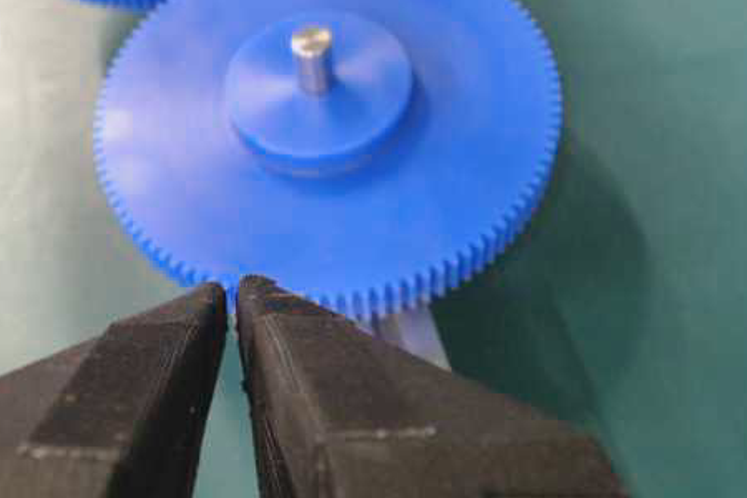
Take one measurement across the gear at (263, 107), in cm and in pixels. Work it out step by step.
True size ≈ 14.9 cm
Edges: (106, 78), (551, 163)
Apparent size = √((551 − 106)² + (163 − 78)²) = 453 px
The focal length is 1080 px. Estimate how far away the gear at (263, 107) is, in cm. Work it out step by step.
Distance from the camera = focal length × true size / apparent size = 1080 × 14.9 / 453 = 35.5 cm
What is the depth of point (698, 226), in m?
0.363
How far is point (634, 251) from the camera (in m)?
0.362
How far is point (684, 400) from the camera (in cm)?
33.4
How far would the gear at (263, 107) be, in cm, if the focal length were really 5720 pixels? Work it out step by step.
Distance from the camera = focal length × true size / apparent size = 5720 × 14.9 / 453 = 188.1 cm
